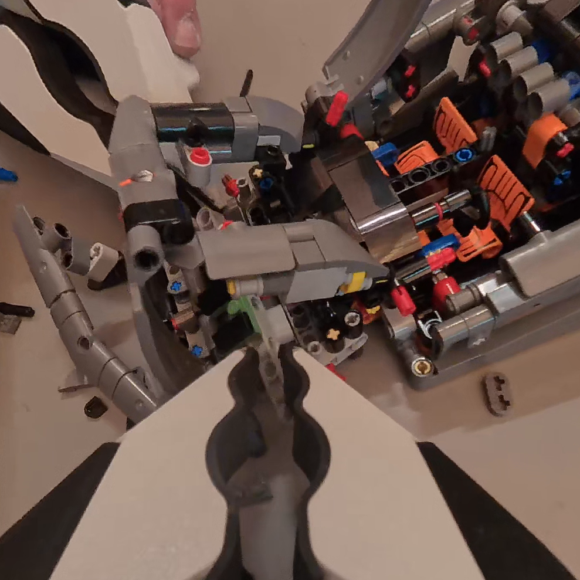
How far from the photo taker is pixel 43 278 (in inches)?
7.04

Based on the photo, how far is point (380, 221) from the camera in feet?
0.526

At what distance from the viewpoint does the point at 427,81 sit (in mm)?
206

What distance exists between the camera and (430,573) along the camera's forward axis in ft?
0.205

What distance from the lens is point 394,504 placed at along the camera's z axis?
0.075 m

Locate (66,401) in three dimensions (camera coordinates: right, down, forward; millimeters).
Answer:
(-97, 49, 194)

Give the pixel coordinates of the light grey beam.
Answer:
[272,370]

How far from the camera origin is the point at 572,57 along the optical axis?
0.543 feet

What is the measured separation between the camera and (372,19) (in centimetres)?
18.9

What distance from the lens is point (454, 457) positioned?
0.513 ft

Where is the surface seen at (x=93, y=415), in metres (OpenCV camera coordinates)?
(-0.081, 0.053, 0.186)
